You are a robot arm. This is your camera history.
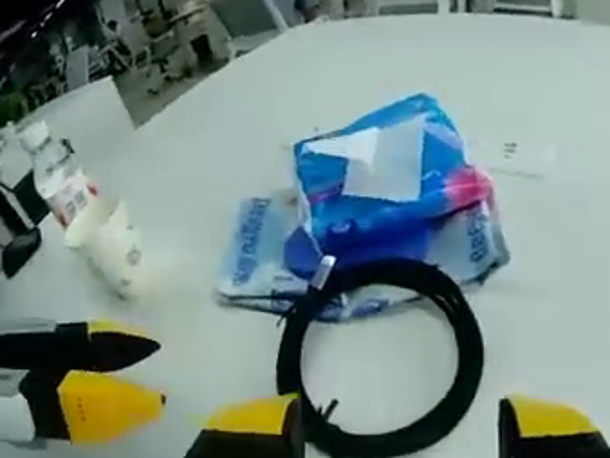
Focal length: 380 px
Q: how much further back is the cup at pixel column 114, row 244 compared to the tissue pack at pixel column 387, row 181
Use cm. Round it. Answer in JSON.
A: {"answer_cm": 5}
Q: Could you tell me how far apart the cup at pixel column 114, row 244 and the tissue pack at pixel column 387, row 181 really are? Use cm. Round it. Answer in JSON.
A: {"answer_cm": 24}
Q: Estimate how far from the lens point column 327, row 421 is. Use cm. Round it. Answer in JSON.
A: {"answer_cm": 20}
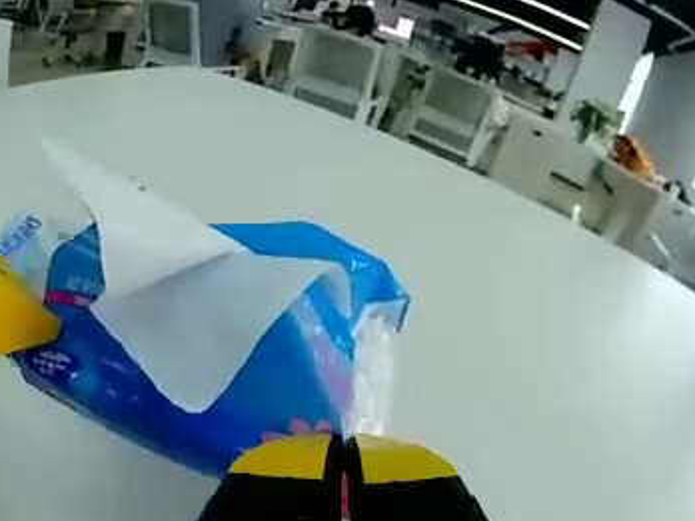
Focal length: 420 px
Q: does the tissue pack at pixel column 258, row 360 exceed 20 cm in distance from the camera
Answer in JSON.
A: {"answer": false}
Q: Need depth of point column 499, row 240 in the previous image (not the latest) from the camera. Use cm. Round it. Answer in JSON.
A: {"answer_cm": 22}
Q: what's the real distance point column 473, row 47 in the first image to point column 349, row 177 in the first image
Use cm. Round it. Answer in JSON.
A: {"answer_cm": 47}
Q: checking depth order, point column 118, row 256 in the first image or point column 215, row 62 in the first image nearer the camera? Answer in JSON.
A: {"answer": "point column 118, row 256 in the first image"}
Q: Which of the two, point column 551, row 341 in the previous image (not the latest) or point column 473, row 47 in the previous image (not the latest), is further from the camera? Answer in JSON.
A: {"answer": "point column 473, row 47 in the previous image (not the latest)"}
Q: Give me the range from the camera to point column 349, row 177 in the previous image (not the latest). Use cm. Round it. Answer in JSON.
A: {"answer_cm": 26}
